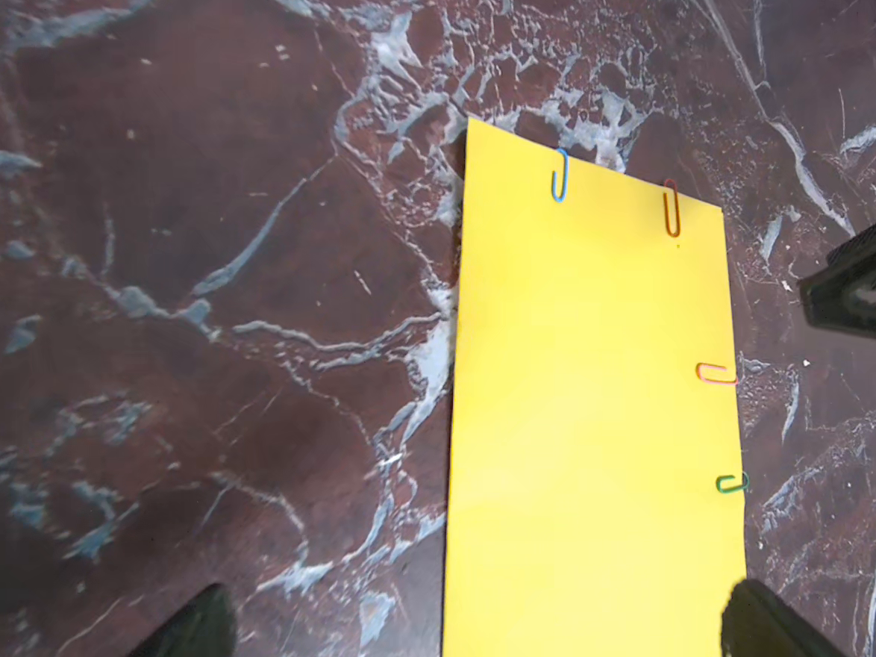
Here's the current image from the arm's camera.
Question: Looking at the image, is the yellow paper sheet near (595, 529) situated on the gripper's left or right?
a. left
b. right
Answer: b. right

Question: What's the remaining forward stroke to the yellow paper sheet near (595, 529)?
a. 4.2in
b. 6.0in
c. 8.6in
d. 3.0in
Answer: d. 3.0in

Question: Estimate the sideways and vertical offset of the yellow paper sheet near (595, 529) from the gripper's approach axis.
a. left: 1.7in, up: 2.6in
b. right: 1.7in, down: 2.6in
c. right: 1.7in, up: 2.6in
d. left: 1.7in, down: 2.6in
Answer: b. right: 1.7in, down: 2.6in

